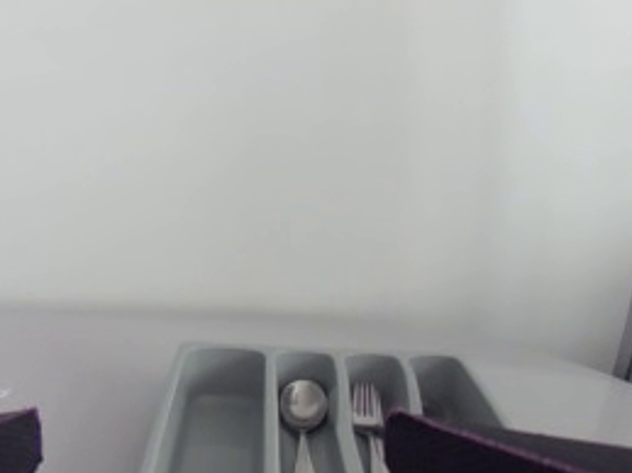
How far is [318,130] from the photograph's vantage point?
2.518ft

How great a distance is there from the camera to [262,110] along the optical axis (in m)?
0.750

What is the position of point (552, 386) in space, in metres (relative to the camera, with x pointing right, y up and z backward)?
(0.293, -0.173, -0.616)

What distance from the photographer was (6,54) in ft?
2.208

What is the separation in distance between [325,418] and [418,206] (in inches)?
16.08

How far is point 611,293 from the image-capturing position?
898 mm

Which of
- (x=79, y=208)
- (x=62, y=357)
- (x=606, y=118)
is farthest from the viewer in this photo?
(x=606, y=118)

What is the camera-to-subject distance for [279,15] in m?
0.727

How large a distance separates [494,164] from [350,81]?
0.252 meters

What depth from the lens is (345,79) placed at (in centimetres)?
75.9

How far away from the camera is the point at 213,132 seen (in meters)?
0.746

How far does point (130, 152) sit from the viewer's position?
2.403ft

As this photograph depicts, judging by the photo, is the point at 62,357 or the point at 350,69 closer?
the point at 62,357

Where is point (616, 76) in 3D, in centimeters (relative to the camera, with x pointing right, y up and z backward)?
(51.9, 27.5, -82.1)

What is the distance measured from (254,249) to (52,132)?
13.20 inches

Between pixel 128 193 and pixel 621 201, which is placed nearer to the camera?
pixel 128 193

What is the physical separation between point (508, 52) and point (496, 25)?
4.4 cm

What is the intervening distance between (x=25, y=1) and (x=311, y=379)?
63.9cm

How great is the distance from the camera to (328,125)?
768mm

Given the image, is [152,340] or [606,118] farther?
[606,118]

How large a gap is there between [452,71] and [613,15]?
1.130 feet

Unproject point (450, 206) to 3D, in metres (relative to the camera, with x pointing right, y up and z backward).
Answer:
(0.202, 0.047, -0.819)

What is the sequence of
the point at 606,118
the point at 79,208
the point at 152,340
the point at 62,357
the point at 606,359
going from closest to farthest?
1. the point at 62,357
2. the point at 152,340
3. the point at 79,208
4. the point at 606,118
5. the point at 606,359
